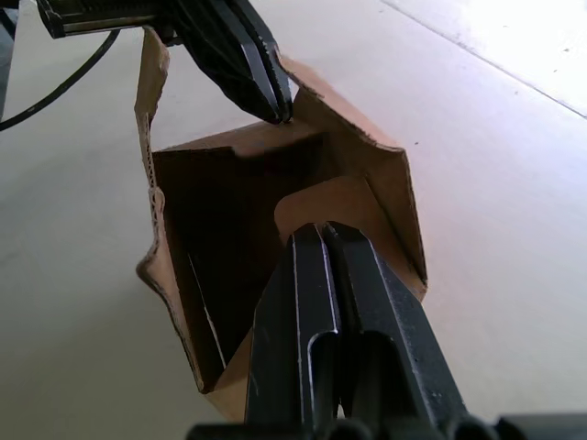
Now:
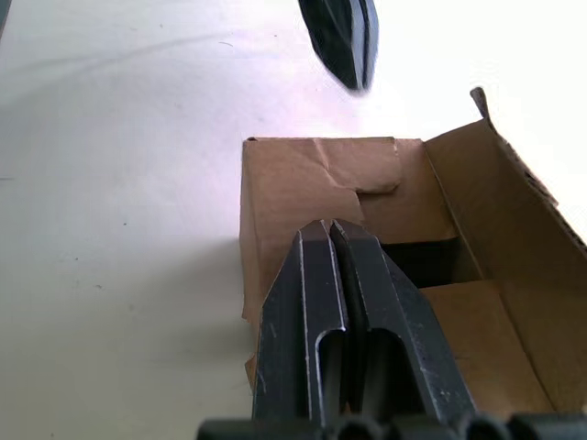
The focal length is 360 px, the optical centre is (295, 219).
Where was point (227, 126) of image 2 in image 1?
hidden
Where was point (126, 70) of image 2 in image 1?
[101, 146]
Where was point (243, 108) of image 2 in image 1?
hidden
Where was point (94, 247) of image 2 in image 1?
[92, 283]
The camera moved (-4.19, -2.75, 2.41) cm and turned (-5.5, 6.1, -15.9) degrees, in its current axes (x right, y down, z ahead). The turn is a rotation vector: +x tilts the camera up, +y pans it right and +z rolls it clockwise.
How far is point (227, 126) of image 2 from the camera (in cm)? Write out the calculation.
Match in image 1: hidden, so can't triangulate
Estimated depth ≈ 18.8 cm
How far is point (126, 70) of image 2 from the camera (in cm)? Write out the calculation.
Match in image 1: (101, 146)
Lens distortion: small
With the camera's turn undone = (101, 146) rotated by (5.5, -6.1, 15.9) degrees = (77, 42)
Disparity in x = 77 - 126 = -49 px
Pixels from centre = 77 - 295 = -218 px
Depth = (focal length × move right - pixels from centre × move ahead) / disparity = (360 × (-4.19) - (-218) × 2.41) / (-49) = (-1508.4 - (-525.38)) / (-49) = -983.02 / (-49) = 20.1 cm
